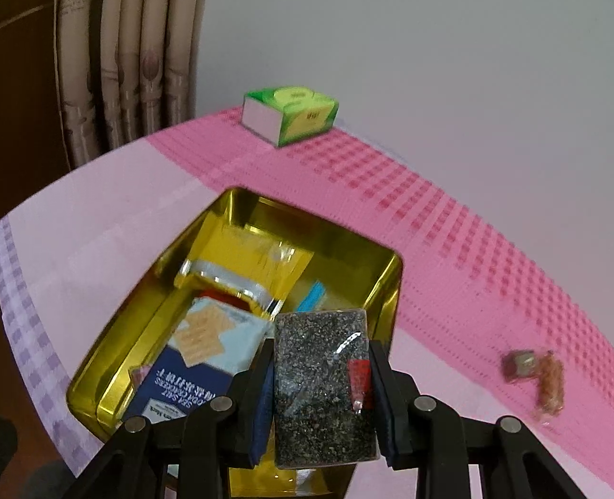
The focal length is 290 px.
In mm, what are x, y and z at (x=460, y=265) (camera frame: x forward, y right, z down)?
(340, 195, 17)

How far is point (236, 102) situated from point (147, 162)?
0.413 metres

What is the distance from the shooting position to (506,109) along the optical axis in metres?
0.324

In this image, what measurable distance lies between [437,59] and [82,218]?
1.728 ft

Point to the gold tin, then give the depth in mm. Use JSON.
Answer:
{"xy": [389, 259], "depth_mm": 256}

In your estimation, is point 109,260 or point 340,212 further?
point 340,212

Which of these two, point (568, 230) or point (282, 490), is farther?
point (568, 230)

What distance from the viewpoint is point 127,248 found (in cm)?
25.4

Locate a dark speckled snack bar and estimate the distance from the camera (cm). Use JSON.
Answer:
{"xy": [324, 393], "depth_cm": 9.2}

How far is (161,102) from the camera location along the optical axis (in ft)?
2.370

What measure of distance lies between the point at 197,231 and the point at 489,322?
1.056 feet

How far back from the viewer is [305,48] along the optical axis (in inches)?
18.94

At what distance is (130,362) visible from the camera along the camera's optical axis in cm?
18.3

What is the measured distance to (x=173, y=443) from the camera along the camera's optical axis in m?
0.061

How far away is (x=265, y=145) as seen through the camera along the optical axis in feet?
1.390

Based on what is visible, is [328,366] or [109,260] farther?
[109,260]

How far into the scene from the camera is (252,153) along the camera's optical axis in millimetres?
402

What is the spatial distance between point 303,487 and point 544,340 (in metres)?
0.357

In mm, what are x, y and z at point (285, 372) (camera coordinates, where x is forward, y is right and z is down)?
(96, -8, 43)
